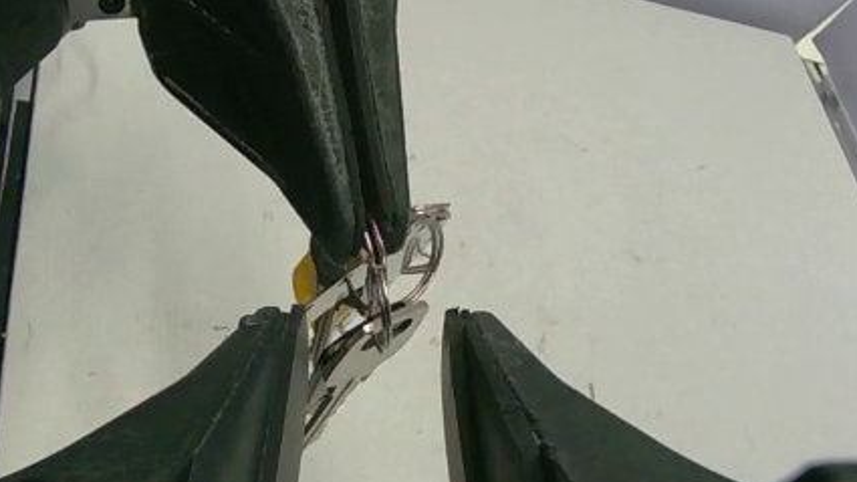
* **tool tip to the hanging keys at (355, 339) along axis:** 8 mm.
* **L/R offset to the hanging keys at (355, 339):** Left by 4 mm.
